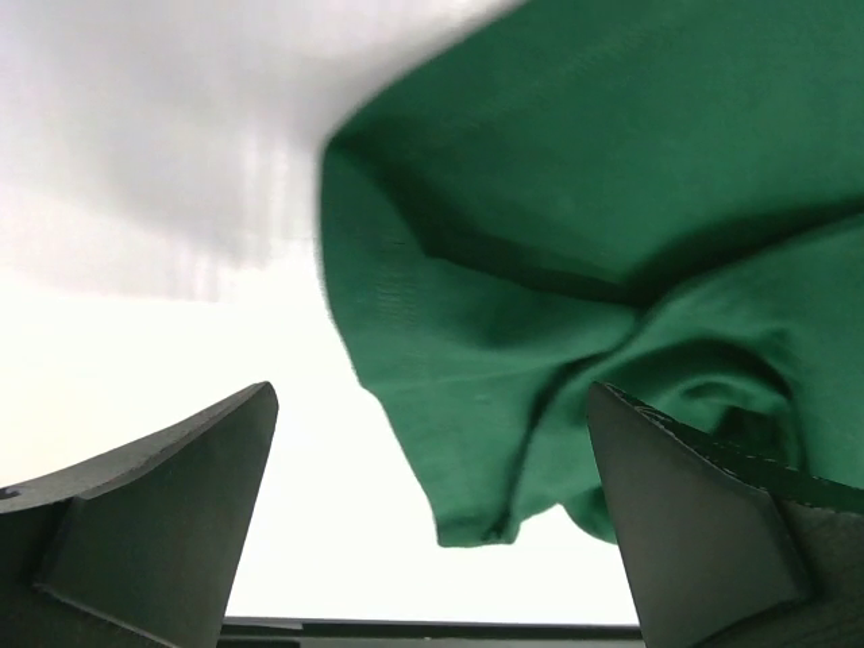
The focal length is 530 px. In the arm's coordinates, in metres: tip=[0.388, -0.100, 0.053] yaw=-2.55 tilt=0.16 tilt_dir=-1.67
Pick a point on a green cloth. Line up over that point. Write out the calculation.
Green cloth: at (610, 192)
Spot straight below the gripper: (420, 315)
Gap right in the picture ~ 0.051 m
Gap up in the picture ~ 0.045 m
Picture right, in the arm's axes = (cos(yaw), sin(yaw)) = (cos(-2.55), sin(-2.55)) = (-0.830, -0.558)
Picture up, in the arm's axes = (-sin(yaw), cos(yaw)) = (0.558, -0.830)
Move = gap right * picture right + gap up * picture up = 0.051 * (-0.830, -0.558) + 0.045 * (0.558, -0.830) = (-0.017, -0.066) m
New position = tip + move = (0.388, -0.100) + (-0.017, -0.066) = (0.371, -0.166) m
Length of the move = sqrt((-0.017)**2 + (-0.066)**2) = 0.068 m
Lined up before the move (within 0.02 m)? 0.068 >= 0.02, so no
